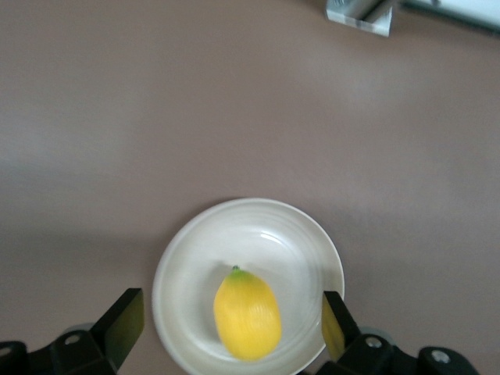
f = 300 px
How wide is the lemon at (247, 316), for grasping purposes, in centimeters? 5.9 centimeters
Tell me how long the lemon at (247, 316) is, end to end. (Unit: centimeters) Probably 8.4 centimeters.
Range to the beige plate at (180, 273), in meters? I'd estimate 0.306 meters.
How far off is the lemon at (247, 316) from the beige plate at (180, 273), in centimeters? Best guess: 8.4 centimeters.
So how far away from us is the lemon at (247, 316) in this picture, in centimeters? Somewhere near 26.3 centimeters.
